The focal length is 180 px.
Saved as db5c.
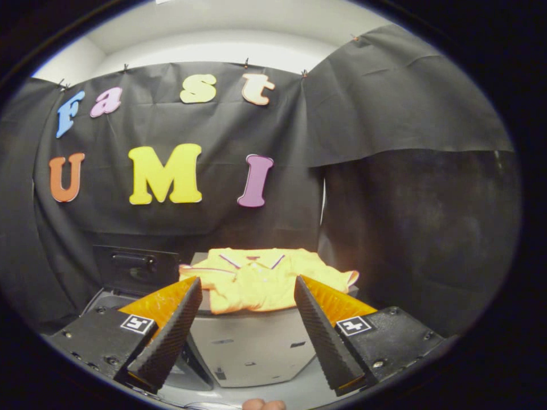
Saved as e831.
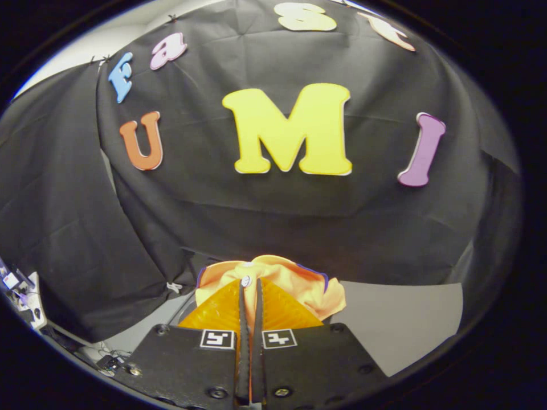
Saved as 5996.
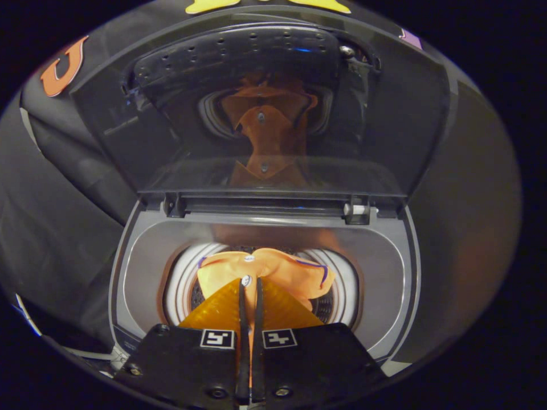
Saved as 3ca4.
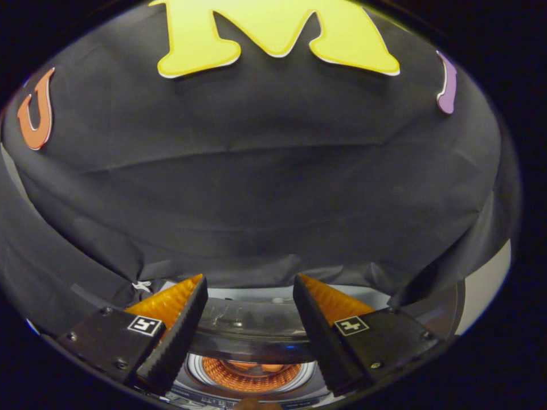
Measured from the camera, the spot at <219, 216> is 473 millimetres away.
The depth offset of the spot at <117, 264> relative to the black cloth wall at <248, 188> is 252 millimetres.
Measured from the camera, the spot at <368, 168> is 359 millimetres away.
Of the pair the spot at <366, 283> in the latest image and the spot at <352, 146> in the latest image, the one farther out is the spot at <366, 283> in the latest image.
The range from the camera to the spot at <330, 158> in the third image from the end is 506 millimetres.
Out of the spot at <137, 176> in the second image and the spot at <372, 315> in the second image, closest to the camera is the spot at <372, 315> in the second image.
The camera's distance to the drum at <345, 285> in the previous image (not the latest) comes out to 172 millimetres.
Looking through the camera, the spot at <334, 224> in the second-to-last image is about 188 millimetres away.
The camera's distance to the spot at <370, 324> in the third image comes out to 130 millimetres.
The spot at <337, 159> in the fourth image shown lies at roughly 340 millimetres from the camera.
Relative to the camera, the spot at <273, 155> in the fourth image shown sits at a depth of 327 millimetres.
